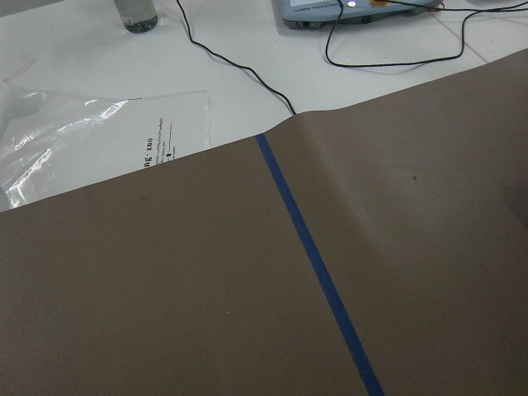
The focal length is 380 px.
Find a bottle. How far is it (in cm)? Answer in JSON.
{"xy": [138, 14], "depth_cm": 72.8}
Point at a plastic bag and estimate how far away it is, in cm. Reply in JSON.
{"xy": [64, 143], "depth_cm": 56.6}
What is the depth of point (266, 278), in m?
0.323
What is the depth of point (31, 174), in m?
0.526
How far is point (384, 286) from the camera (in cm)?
30.7
